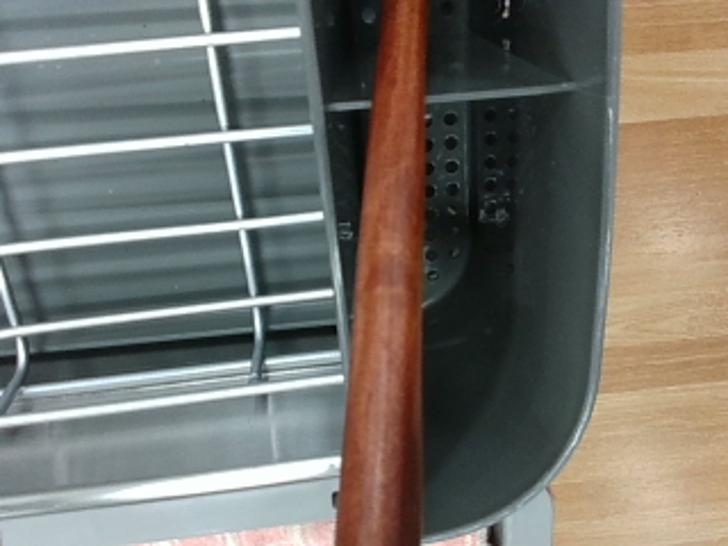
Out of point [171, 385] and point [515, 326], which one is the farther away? Point [171, 385].
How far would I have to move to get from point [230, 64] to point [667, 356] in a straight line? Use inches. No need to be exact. 10 inches.
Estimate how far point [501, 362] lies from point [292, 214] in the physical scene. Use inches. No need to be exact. 4 inches.
